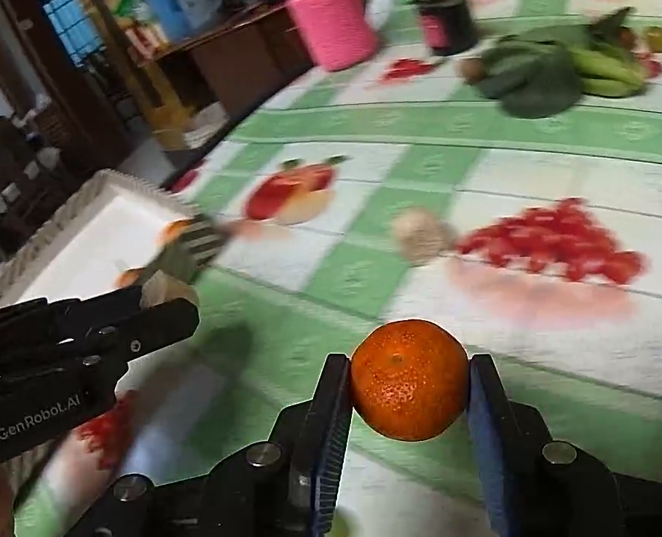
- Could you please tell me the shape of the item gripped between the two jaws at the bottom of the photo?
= Round, slightly flattened
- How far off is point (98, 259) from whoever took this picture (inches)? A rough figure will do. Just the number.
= 15
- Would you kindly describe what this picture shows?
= A gripper holds an orange citrus fruit above a table with a green and white fruit-patterned cloth, with another gripper arm, a white tray and some green leafy vegetables also in view.
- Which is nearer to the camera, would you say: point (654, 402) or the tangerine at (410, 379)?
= tangerine at (410, 379)
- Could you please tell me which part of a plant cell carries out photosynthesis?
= The chloroplast
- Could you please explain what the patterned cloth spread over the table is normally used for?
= It is normally used to cover and protect a table and to make it look nicer.
